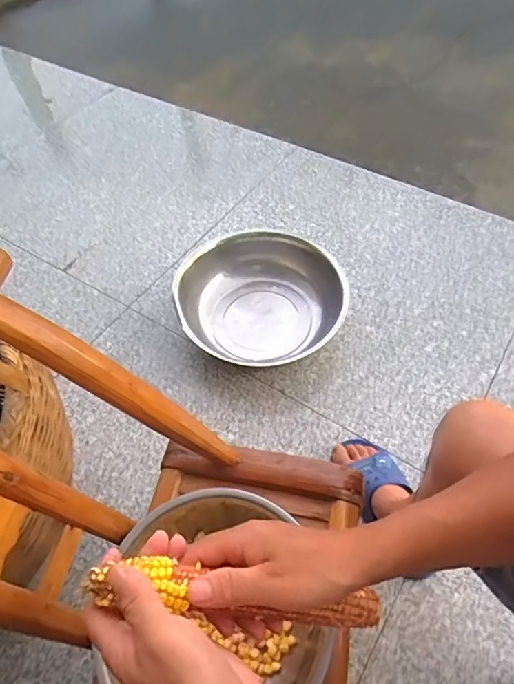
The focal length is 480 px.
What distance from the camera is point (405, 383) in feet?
3.364

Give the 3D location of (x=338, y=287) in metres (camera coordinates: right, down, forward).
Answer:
(0.185, -0.124, 1.088)

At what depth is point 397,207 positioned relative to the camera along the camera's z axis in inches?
53.07

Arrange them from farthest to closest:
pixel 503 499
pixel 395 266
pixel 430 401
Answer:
1. pixel 395 266
2. pixel 430 401
3. pixel 503 499

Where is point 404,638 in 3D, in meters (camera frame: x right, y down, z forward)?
(0.231, 0.466, 0.754)

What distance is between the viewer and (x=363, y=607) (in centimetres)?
40.2

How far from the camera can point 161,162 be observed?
1.514 meters

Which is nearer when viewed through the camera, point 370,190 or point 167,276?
point 167,276

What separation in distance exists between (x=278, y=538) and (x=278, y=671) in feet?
0.777

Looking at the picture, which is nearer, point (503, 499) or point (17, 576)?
point (503, 499)

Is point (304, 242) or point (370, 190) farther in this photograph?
point (370, 190)

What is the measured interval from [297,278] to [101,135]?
95.1 cm

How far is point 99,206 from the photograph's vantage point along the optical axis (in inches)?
55.39

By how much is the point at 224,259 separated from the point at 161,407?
0.690 metres

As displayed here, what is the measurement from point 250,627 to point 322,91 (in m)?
1.744

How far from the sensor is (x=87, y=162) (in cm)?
154.2

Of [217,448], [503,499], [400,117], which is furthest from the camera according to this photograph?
[400,117]

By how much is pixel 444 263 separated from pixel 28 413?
1.029 meters

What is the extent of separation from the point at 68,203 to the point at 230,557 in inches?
51.76

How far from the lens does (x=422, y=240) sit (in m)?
1.284

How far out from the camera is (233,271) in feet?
3.809

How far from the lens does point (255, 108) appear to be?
6.422 ft

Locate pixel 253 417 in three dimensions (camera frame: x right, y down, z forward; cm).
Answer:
(-0.6, 15.6, 99.2)
